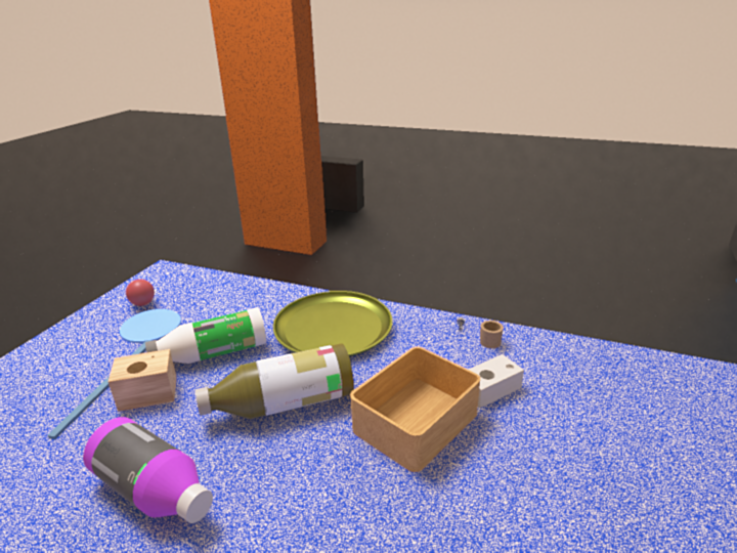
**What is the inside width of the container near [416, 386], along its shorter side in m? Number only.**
0.09

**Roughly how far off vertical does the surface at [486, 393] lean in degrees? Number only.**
1

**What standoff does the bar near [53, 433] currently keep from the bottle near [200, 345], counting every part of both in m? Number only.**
0.03

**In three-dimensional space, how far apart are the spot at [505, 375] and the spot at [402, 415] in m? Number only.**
0.13

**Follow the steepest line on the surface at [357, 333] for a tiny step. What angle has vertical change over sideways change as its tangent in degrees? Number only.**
0

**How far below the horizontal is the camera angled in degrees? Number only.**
28

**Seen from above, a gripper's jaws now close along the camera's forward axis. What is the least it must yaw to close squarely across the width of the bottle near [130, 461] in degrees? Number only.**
34

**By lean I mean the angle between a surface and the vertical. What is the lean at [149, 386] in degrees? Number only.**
0

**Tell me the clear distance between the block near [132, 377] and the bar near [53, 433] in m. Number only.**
0.02

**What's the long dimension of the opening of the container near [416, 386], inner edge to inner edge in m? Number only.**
0.12

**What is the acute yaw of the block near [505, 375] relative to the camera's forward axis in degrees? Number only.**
60

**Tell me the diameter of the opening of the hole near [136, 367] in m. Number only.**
0.02

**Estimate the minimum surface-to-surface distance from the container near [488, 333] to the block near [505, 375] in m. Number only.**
0.05

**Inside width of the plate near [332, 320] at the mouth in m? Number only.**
0.17

